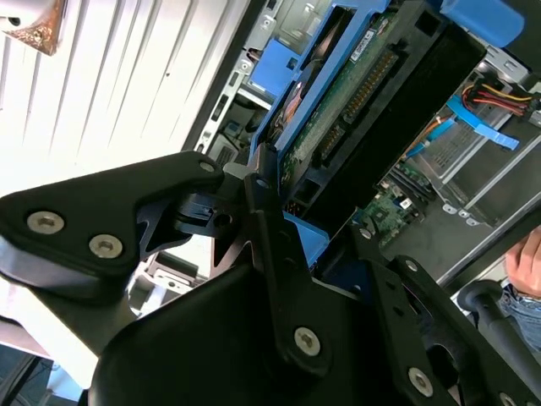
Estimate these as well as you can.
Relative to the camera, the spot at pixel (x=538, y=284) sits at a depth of 54.2 cm.
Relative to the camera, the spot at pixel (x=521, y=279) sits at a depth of 56.6 cm.
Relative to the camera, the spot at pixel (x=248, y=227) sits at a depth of 9.9 cm.
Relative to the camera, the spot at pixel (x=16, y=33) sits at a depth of 41.8 cm.
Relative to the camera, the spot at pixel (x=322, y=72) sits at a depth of 13.9 cm.
